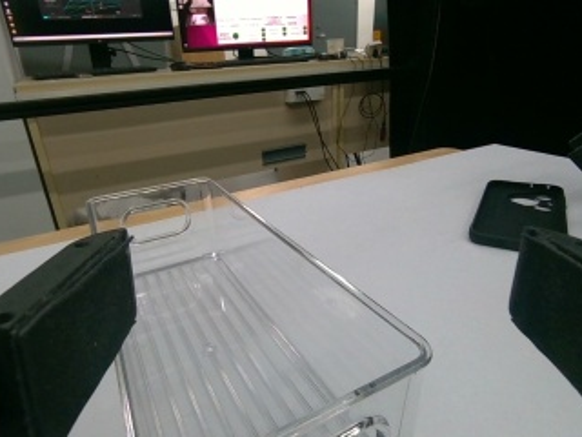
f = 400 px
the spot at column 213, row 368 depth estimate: 23.3 cm
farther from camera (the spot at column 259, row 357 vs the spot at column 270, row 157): the spot at column 270, row 157
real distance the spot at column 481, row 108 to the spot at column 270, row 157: 88.2 cm
